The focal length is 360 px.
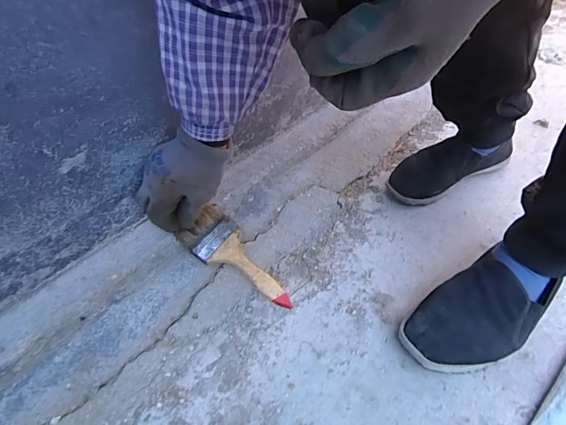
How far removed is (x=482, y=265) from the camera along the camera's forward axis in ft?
1.442

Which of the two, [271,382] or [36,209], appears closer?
[36,209]

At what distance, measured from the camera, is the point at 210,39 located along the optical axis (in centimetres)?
32.4

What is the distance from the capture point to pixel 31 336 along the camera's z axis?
389 mm

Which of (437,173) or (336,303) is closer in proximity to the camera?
(336,303)

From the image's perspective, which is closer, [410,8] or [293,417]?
[410,8]

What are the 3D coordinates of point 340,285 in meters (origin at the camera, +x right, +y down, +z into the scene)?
(0.084, 0.106, 0.519)

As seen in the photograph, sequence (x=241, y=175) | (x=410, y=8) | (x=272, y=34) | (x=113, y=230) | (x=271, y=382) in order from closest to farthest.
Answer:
(x=410, y=8), (x=272, y=34), (x=271, y=382), (x=113, y=230), (x=241, y=175)

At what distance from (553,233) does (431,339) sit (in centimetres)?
17.1

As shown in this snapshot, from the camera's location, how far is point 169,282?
492 millimetres

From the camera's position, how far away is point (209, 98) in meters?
0.357

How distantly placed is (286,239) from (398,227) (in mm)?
186

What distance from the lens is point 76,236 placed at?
43.4 centimetres

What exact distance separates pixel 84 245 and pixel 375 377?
0.392m

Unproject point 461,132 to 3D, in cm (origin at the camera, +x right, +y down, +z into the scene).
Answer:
(30.8, -13.7, 61.9)

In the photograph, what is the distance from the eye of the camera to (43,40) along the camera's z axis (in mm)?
331

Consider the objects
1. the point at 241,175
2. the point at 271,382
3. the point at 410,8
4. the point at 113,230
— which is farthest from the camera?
the point at 241,175

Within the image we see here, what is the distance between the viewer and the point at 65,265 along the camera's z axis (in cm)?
44.0

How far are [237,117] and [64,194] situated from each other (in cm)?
21.6

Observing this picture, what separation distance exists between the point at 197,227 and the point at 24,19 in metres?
0.286

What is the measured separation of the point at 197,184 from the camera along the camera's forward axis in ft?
1.375

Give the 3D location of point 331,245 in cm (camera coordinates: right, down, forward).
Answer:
(7.8, 5.3, 57.4)

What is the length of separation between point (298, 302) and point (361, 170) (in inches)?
12.06
